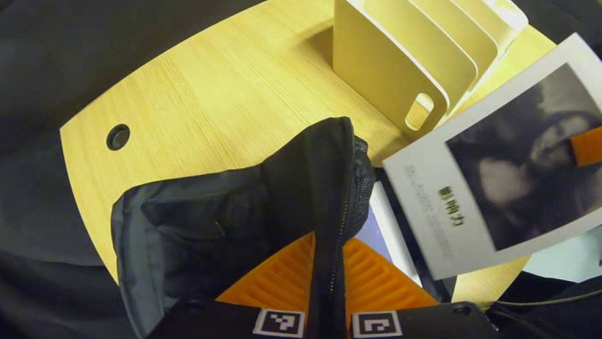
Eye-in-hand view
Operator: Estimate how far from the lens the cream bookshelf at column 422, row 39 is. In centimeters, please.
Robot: 33 centimeters
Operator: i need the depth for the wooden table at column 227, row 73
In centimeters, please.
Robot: 48 centimeters
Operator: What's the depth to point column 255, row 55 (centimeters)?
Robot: 49 centimeters
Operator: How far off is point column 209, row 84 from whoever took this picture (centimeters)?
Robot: 47 centimeters
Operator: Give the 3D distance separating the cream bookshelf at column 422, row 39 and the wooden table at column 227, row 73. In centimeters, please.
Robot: 36 centimeters
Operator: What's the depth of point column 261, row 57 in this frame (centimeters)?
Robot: 48 centimeters
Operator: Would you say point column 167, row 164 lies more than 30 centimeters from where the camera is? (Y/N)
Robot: Y
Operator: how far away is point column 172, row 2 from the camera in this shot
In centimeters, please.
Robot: 37 centimeters
